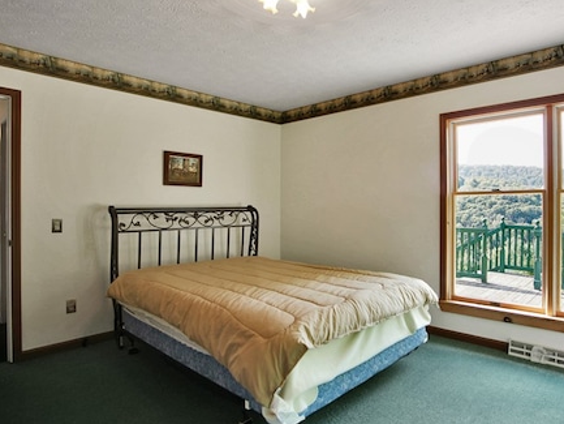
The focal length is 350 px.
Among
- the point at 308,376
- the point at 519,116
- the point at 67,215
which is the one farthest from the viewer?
the point at 67,215

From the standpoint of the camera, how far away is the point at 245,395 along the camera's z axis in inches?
79.8

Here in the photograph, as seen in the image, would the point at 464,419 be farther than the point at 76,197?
No

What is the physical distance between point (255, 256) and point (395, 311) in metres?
2.30

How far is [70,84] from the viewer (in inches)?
133

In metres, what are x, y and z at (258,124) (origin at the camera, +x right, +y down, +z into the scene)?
(-0.28, -1.18, 4.73)

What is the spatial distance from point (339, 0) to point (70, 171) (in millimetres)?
2774

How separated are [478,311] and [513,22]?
238cm

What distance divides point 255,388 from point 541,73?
3166 mm

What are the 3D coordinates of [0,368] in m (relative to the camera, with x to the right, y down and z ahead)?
(-2.15, 1.20, 3.11)

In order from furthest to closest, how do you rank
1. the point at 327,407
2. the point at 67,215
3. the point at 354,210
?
the point at 354,210 → the point at 67,215 → the point at 327,407

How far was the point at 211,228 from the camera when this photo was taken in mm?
4333

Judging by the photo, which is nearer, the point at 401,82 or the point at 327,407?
the point at 327,407

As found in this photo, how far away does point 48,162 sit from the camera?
10.9 feet

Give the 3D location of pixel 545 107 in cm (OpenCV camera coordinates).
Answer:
(223, -88, 266)

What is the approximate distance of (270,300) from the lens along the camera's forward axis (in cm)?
229

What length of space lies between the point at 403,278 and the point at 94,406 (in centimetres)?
230

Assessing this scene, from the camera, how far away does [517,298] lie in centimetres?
304

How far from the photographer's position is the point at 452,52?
274cm

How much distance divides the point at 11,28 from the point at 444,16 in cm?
306

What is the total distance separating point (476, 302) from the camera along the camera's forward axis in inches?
124

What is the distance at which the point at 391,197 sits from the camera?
3.66 metres

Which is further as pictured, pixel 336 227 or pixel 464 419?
pixel 336 227
